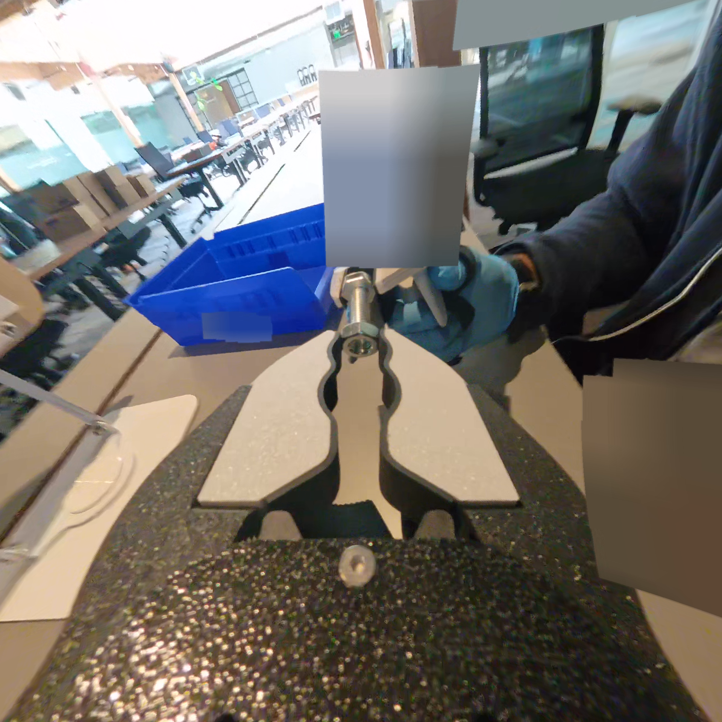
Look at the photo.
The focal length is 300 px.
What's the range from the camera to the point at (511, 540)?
56 millimeters

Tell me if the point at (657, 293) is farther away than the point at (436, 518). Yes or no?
yes

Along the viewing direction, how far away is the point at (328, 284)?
410 millimeters

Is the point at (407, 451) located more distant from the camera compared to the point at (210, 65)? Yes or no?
no

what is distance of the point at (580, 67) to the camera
1201 millimeters

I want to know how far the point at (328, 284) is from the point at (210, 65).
7032 millimeters

